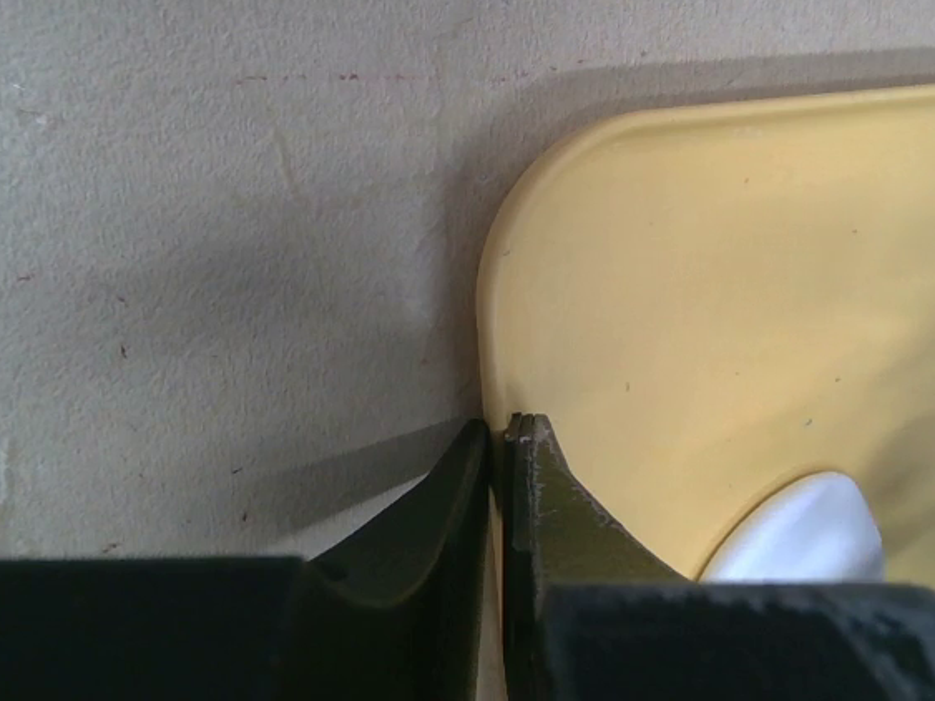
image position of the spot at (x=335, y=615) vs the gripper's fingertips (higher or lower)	Lower.
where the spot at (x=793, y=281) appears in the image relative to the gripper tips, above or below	Above.
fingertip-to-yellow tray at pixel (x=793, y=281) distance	0.083 metres.
